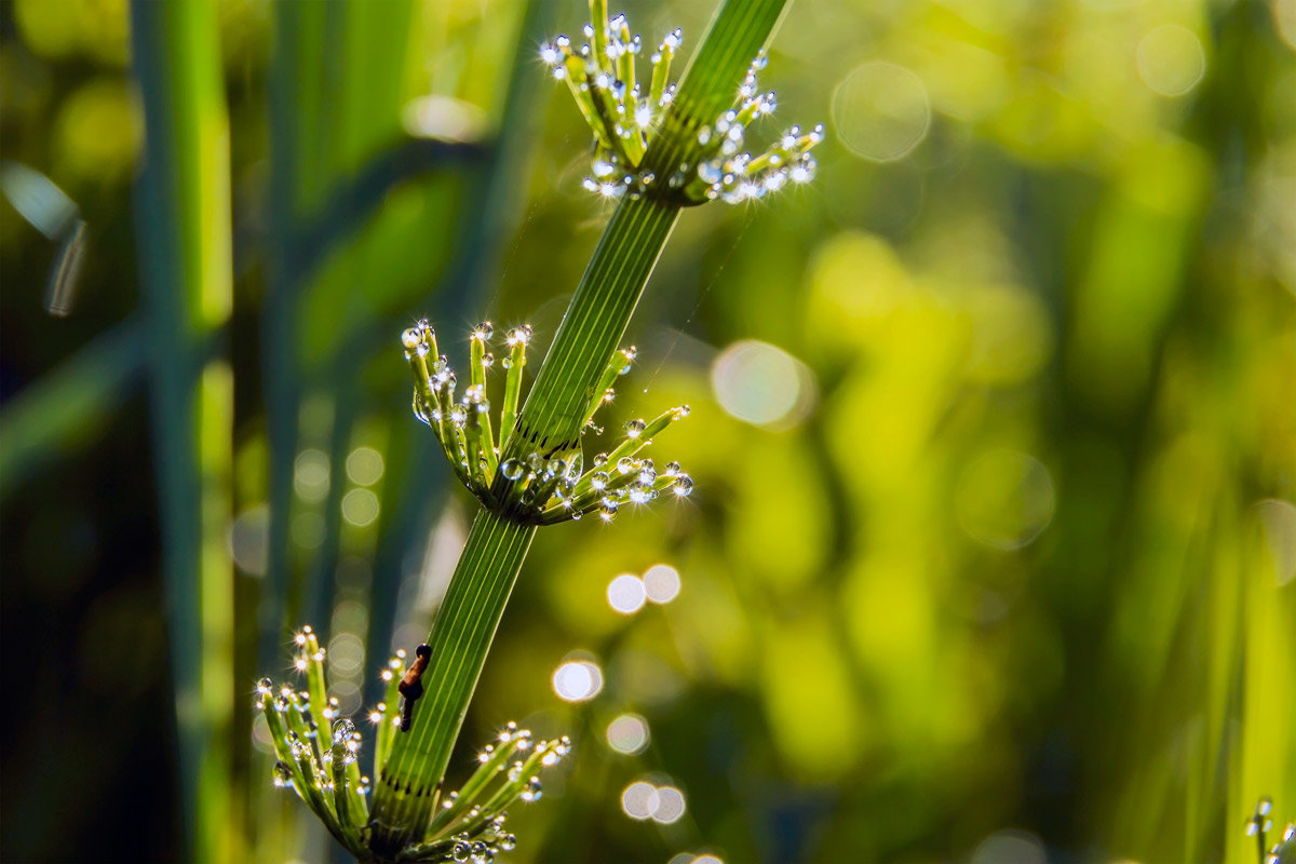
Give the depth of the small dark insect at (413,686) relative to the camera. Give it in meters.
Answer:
0.110
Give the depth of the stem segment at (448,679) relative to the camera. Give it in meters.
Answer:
0.111
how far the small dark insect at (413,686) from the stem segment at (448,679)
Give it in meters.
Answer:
0.003
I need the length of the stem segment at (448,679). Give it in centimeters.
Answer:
2.6
